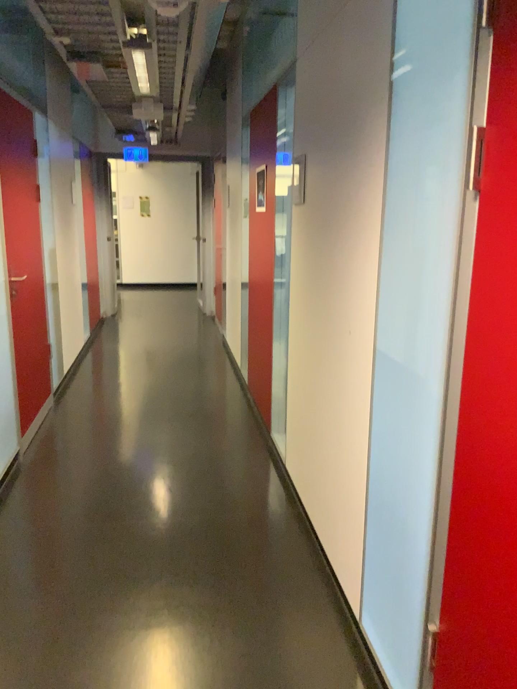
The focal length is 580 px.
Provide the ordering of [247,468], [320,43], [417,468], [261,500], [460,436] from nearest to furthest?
[460,436] < [417,468] < [320,43] < [261,500] < [247,468]

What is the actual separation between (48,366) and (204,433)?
120cm

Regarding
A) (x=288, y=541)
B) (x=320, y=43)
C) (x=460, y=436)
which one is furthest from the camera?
(x=288, y=541)

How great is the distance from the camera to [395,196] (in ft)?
5.33

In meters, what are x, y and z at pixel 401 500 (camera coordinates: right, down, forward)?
(0.40, 0.46, 1.61)

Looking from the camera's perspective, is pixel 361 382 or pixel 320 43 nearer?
pixel 361 382

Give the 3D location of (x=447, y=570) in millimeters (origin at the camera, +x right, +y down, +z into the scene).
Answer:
(442, 545, 1342)

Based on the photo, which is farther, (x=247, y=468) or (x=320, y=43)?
(x=247, y=468)

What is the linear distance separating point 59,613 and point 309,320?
1538mm

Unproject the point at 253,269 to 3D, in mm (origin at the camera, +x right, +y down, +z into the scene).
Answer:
(-29, -453, 3844)

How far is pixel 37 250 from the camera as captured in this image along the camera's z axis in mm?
3521

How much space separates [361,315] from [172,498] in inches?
60.4

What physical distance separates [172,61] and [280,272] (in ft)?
4.82

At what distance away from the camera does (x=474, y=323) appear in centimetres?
118

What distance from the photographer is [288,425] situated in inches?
124

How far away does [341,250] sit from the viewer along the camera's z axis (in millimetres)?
2059

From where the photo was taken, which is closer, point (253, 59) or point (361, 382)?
point (361, 382)

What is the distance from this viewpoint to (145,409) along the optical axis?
419 centimetres

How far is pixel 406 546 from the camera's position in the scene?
1551 mm

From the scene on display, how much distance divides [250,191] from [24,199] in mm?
1403

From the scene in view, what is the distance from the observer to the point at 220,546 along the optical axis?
250cm

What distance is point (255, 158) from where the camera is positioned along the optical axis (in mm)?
3672

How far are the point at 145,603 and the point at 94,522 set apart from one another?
64 cm
